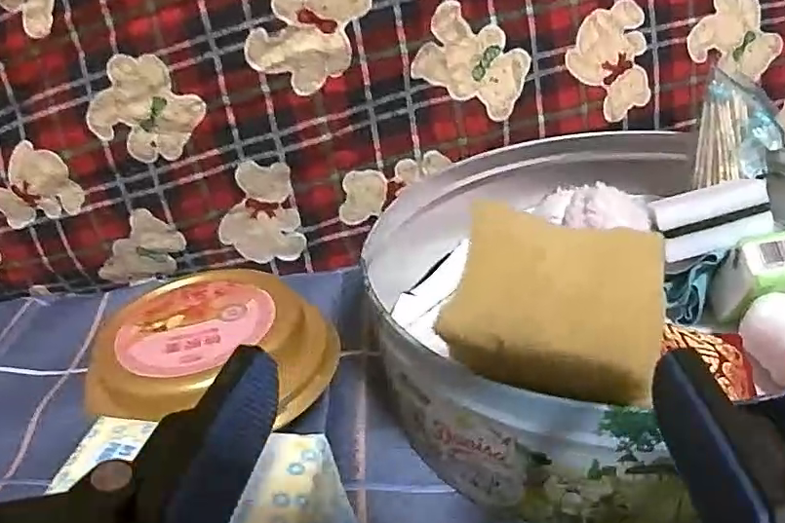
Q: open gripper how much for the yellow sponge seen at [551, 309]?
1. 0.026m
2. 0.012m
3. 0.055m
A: 3
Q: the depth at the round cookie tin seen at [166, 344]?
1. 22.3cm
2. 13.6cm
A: 1
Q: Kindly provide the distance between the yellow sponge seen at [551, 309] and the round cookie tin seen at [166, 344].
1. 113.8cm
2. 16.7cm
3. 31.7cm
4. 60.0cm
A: 2
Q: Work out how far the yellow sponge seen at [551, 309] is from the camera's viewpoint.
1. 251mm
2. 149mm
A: 2
